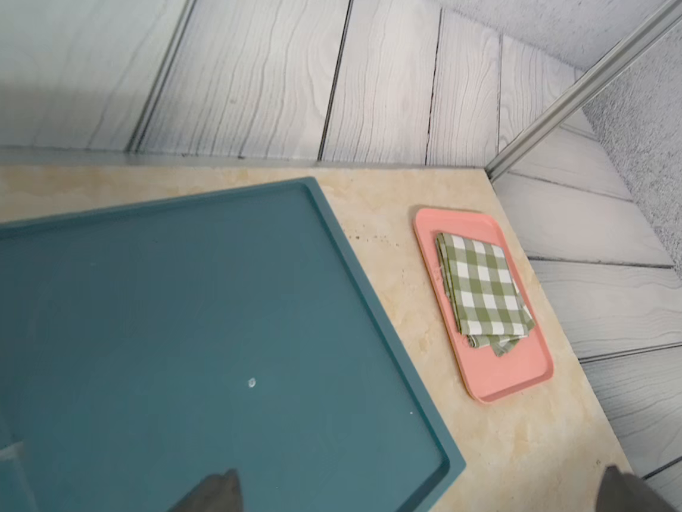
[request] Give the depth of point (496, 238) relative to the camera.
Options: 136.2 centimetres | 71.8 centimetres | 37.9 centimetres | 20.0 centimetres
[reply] 71.8 centimetres
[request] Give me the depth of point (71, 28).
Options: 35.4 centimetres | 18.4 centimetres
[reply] 35.4 centimetres
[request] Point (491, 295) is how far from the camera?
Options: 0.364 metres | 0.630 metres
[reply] 0.630 metres
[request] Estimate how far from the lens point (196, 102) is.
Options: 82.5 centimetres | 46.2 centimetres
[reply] 46.2 centimetres
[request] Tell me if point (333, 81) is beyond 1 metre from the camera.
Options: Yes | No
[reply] No
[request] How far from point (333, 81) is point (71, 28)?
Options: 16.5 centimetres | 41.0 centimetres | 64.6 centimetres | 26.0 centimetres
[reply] 26.0 centimetres
